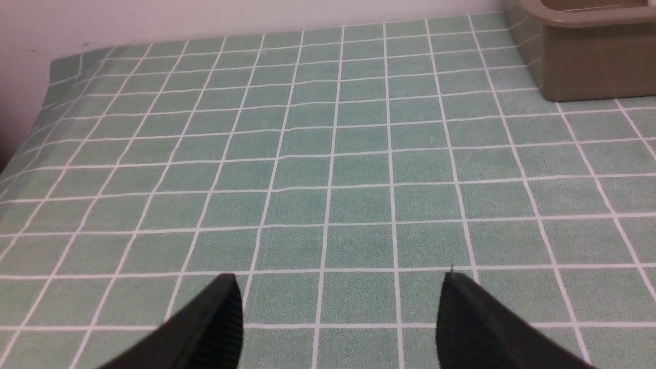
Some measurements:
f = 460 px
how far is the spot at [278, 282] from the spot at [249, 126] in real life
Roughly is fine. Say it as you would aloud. Nineteen centimetres.
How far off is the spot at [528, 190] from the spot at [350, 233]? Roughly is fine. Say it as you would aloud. Fourteen centimetres.
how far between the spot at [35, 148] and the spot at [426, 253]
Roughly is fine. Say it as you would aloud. Forty-one centimetres.
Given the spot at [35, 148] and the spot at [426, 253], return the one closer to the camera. The spot at [426, 253].
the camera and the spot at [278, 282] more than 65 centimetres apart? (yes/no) No.
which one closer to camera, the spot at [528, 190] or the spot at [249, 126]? The spot at [528, 190].
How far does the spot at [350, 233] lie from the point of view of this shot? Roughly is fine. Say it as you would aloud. Thirty-four centimetres.
